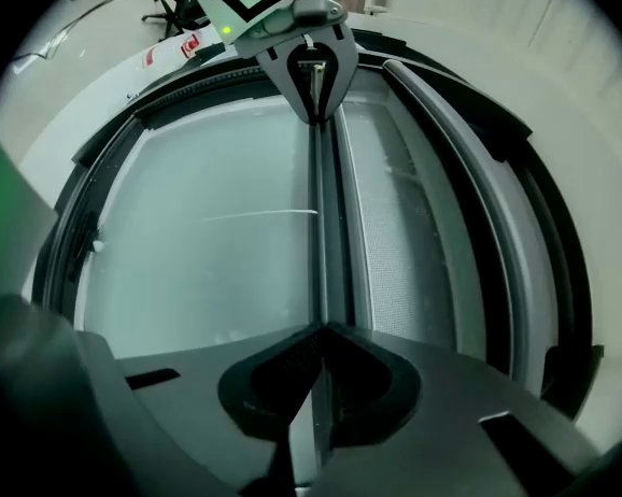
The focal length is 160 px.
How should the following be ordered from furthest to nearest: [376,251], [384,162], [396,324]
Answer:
[384,162]
[376,251]
[396,324]

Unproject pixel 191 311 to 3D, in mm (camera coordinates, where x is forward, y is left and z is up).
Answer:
(176, 153, -80)

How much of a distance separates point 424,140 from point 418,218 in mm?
124

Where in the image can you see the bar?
[324,216]

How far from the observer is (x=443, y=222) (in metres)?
0.173

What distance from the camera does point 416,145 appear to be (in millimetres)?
209

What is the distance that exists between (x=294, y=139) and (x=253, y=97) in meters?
0.233

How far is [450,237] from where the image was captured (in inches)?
6.32

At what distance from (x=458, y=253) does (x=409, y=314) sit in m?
0.093

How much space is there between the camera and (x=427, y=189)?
203 mm

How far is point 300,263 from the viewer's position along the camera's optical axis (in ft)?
0.634

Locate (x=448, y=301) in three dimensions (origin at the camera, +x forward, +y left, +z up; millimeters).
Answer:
(165, -176, -71)

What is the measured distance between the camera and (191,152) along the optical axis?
0.925 feet

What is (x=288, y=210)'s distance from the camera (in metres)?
0.219

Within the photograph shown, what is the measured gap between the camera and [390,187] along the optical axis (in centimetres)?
22.8

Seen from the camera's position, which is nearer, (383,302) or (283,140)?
(383,302)

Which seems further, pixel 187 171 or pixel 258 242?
pixel 187 171

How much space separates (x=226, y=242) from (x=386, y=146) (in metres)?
0.324
